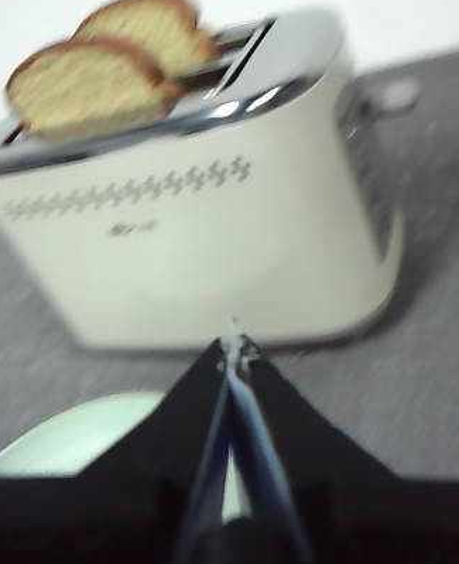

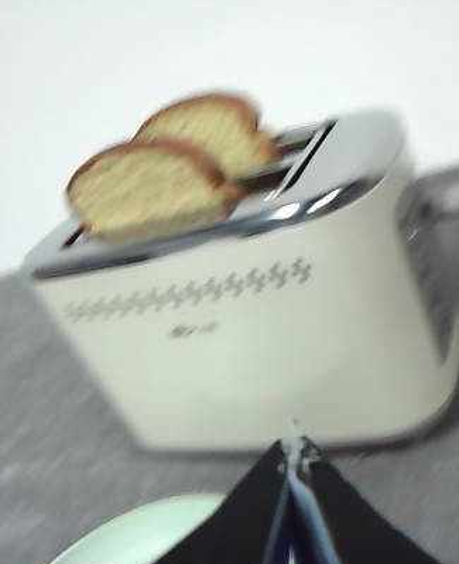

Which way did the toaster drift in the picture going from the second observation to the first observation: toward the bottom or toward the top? toward the top
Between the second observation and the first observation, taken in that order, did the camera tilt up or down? down
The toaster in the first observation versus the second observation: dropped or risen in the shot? risen
